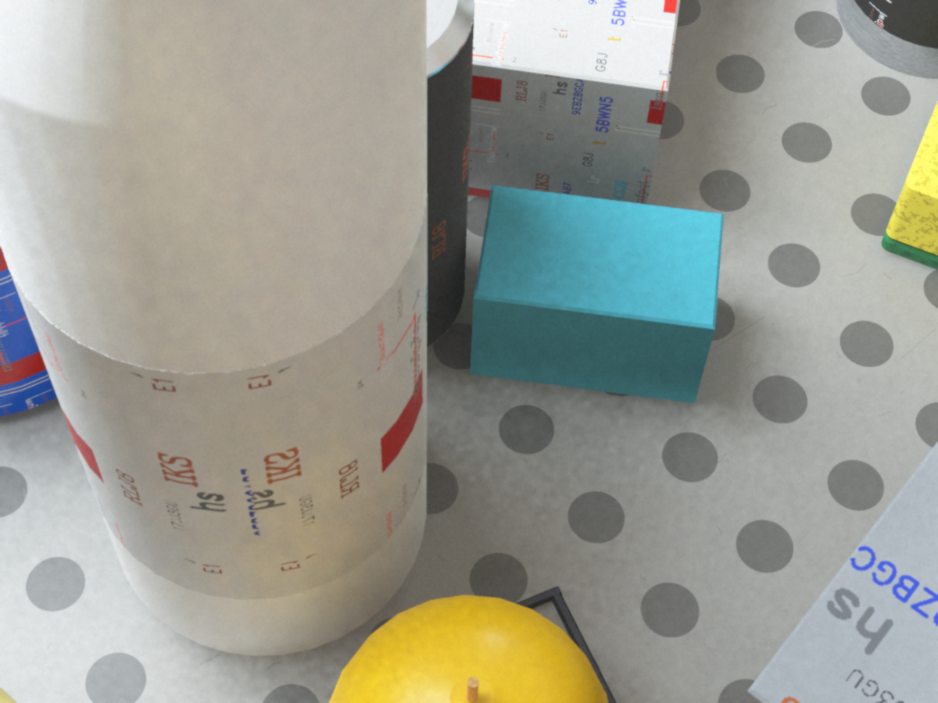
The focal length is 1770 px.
How far do you reckon the point at [449, 589] is from the block near [596, 294] (cm)? Digits only. 9.1
How long would a straight line from the point at [415, 296] to the point at [260, 397] be (cm)? Digits only. 4.3
Which lies at a shorter distance from the camera: the point at [415, 296] or the block near [596, 294]? point at [415, 296]
Along the viewing direction, how far away is the point at [244, 160] (cm)? Digits only. 28.6
What's the camera depth reading for the point at [260, 397] (cm)? Digits only. 35.3
